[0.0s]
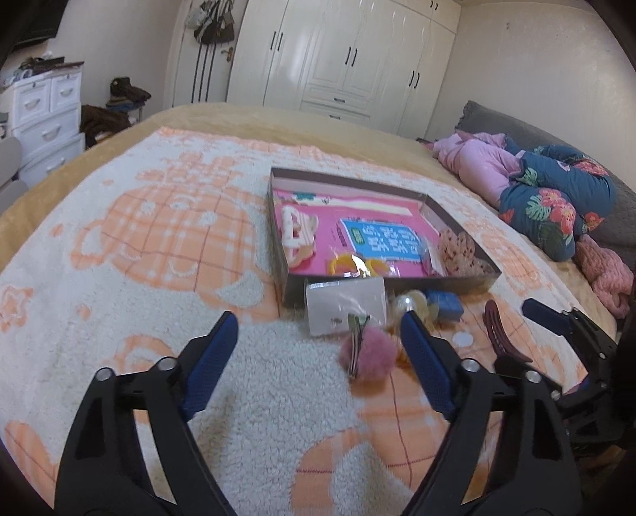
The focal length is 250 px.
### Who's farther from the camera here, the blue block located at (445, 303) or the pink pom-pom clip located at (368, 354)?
the blue block

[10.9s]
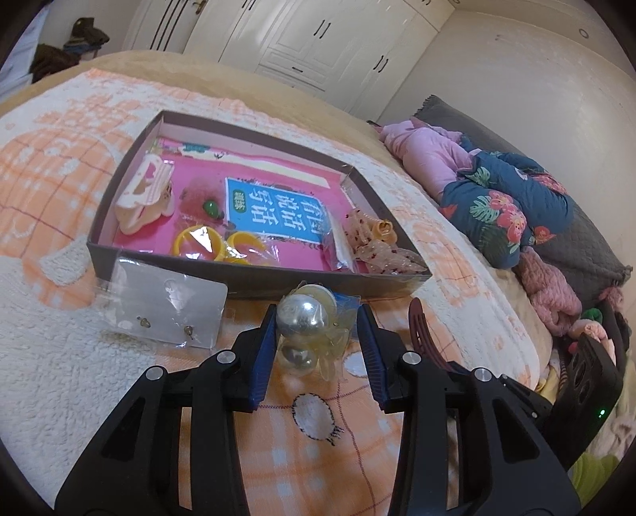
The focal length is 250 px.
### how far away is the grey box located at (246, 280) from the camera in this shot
approximately 140 millimeters

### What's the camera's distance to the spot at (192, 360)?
approximately 110 millimeters

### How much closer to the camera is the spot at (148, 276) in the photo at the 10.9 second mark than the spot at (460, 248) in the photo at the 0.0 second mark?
219 millimeters

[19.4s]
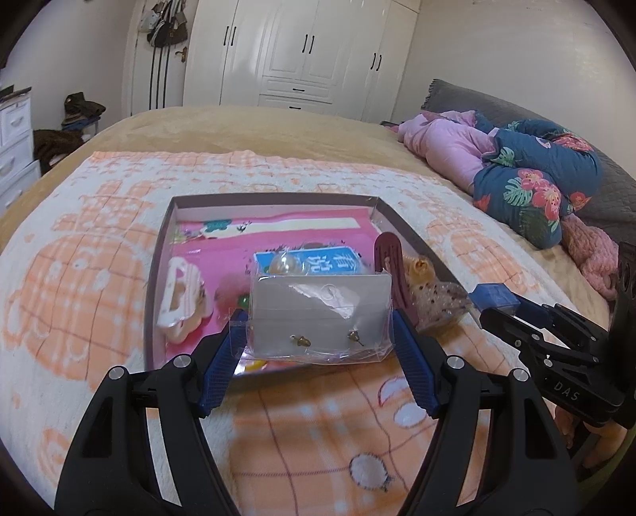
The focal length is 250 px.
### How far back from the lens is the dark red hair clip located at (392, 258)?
approximately 244 millimeters

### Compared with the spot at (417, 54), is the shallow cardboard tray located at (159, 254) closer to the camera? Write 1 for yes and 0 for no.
1

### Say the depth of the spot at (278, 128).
approximately 839 millimeters

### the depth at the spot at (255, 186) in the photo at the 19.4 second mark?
approximately 392 millimeters

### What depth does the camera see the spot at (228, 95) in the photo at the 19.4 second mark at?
approximately 1973 millimeters

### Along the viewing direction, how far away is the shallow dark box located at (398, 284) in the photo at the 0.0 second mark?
approximately 213 millimeters

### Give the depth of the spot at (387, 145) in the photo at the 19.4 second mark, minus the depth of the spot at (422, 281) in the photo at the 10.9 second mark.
783 millimeters

